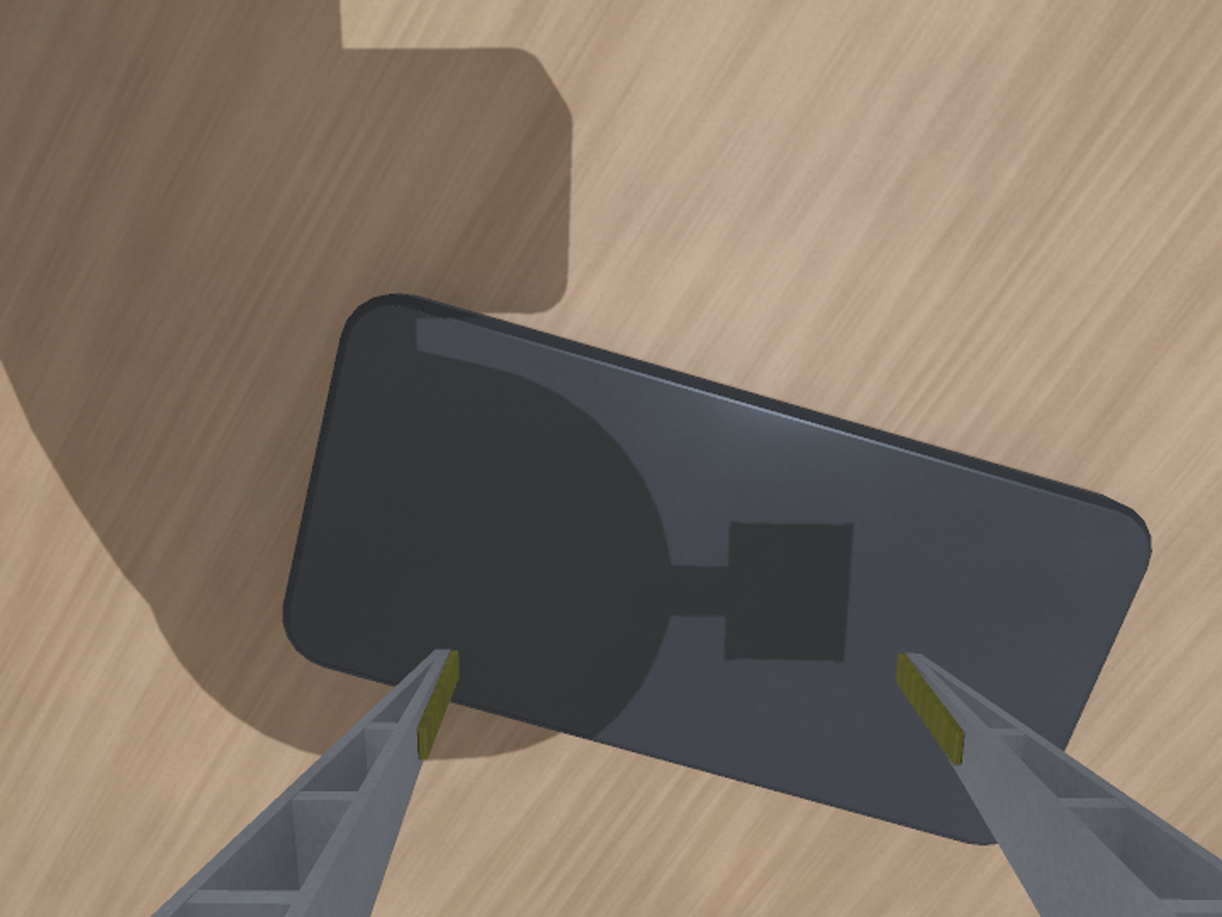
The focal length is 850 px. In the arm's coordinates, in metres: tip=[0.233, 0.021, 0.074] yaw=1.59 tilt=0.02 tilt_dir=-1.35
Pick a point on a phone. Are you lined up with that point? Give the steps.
Phone: pixel (689, 562)
Spot straight below the gripper: (670, 600)
Offset right in the picture: about 0.003 m
Offset up in the picture: about 0.007 m
Picture right, in the arm's axes = (cos(yaw), sin(yaw)) = (cos(1.59), sin(1.59)) = (-0.019, 1.000)
Picture up, in the arm's axes = (-sin(yaw), cos(yaw)) = (-1.000, -0.019)
Move = offset right * picture right + offset up * picture up = 0.003 * (-0.019, 1.000) + 0.007 * (-1.000, -0.019) = (-0.007, 0.003) m
Goal = tip + move = (0.233, 0.021) + (-0.007, 0.003) = (0.226, 0.024) m
Length of the move = sqrt((-0.007)^2 + 0.003^2) = 0.008 m
Lined up (within 0.02 m)? 0.008 < 0.02, so yes
